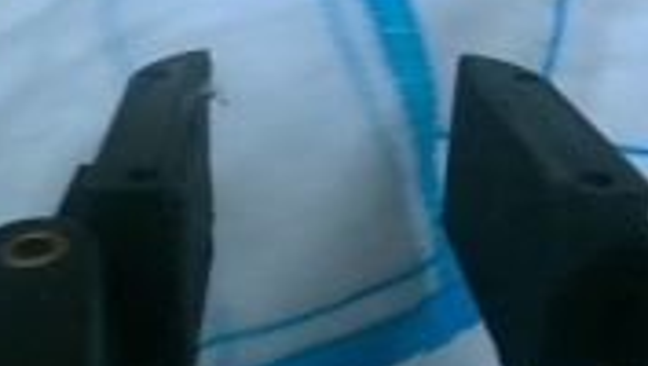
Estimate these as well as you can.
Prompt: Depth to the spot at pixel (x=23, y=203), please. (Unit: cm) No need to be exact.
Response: 15 centimeters

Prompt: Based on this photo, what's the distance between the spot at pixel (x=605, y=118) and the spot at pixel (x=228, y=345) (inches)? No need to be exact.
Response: 3 inches

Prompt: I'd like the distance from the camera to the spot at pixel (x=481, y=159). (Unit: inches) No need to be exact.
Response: 4 inches

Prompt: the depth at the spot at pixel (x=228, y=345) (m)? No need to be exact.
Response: 0.14 meters

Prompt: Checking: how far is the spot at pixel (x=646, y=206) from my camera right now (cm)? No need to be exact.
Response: 7 centimeters

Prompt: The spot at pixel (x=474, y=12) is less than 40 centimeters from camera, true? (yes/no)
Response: yes

